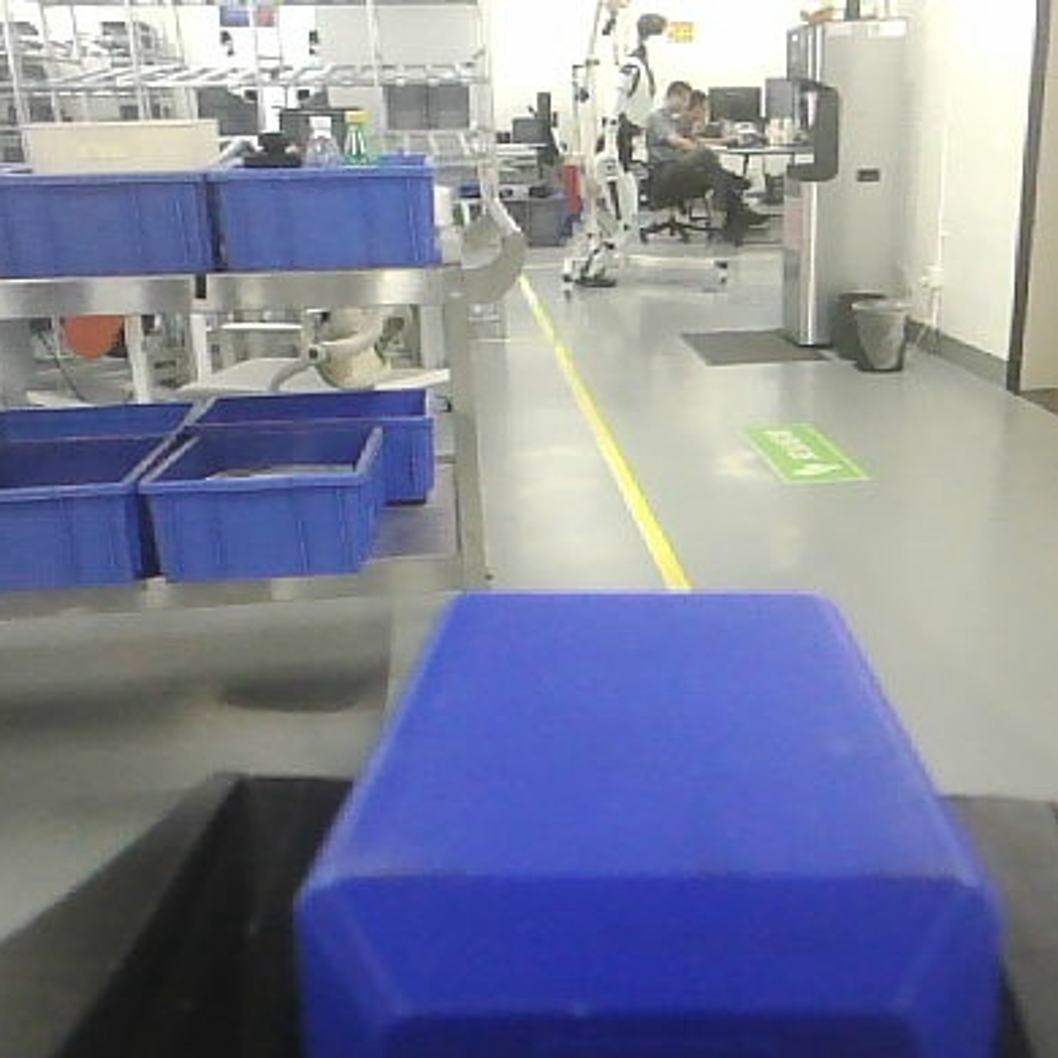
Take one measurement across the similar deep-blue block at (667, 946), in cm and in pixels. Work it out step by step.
Real size ≈ 4.2 cm
Opposite edges: (299, 946), (999, 946)
Size in pixels = 999 − 299 = 700 px
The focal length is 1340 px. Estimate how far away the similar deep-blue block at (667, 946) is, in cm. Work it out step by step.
Distance = focal length × real size ÷ size in pixels = 1340 × 4.2 ÷ 700 = 8.0 cm
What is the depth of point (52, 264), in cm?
182.2
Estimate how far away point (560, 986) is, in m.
0.076
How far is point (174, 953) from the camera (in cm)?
8.8
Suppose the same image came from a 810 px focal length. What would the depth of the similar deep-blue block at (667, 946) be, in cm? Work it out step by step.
Distance = focal length × real size ÷ size in pixels = 810 × 4.2 ÷ 700 = 4.9 cm
